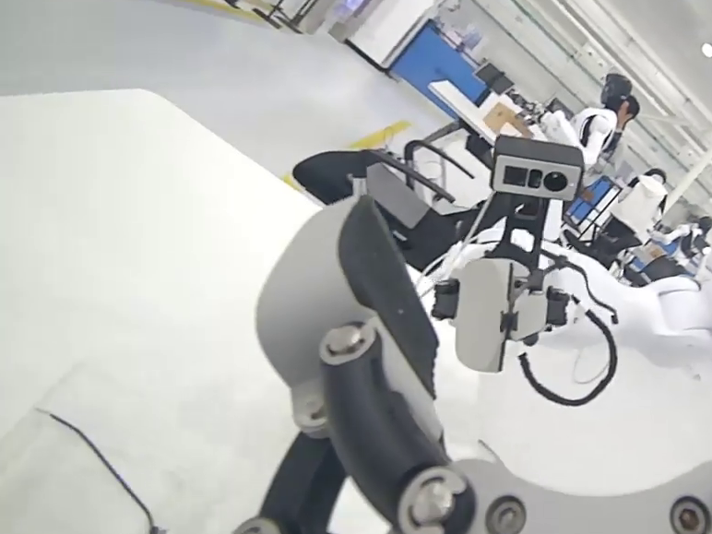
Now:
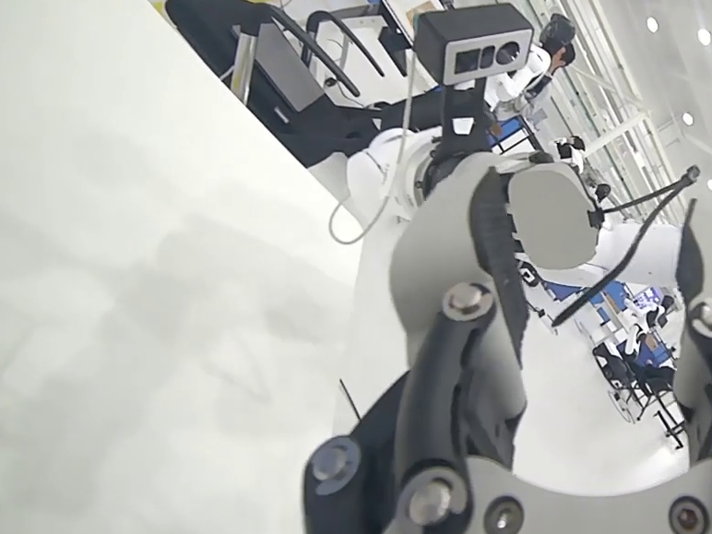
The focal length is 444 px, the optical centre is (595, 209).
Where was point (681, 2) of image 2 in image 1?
out of view
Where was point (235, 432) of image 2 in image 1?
hidden
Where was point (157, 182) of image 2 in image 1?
hidden
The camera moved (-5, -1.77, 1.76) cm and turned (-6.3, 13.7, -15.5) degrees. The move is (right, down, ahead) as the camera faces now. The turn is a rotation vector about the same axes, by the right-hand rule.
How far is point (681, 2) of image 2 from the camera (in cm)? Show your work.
Match in image 1: out of view, so can't triangulate
Depth by eye ≈ 487.3 cm
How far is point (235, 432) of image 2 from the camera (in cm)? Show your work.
Match in image 1: hidden, so can't triangulate
Depth by eye ≈ 29.8 cm
